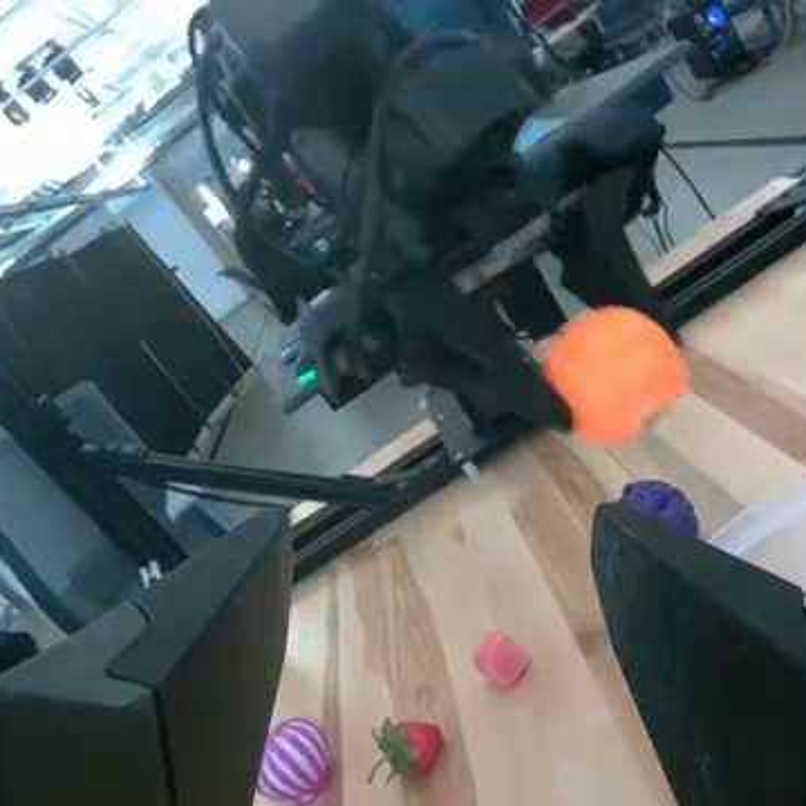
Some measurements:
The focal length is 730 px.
> If the camera image were flipped horizontally, on which side of the orange ball would the small red strawberry at 408,739 appear, right or left?
Right.
> Moving the orange ball the greatest distance sideways to touch a side border, which border, left or right, would it touch?
Left.
> Flicking between left and right images of a stereo camera here, which would appear to jump more: the small red strawberry at 408,739 or the orange ball?
The orange ball.
> Using the usual image convention with the origin at the top-left corner, which has a greater row index: the orange ball or the small red strawberry at 408,739?
The small red strawberry.
> If a printer prints this photo starting from its bottom edge, which of the orange ball or the small red strawberry at 408,739 gets printed first?
The small red strawberry.
